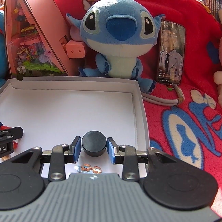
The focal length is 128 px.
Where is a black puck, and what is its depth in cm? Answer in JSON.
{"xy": [93, 145], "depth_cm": 16.1}
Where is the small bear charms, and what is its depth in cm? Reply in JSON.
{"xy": [92, 168], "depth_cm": 15.1}
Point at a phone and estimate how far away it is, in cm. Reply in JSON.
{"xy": [171, 51], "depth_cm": 24.6}
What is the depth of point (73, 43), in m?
0.24
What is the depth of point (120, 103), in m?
0.23
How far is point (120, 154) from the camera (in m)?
0.10
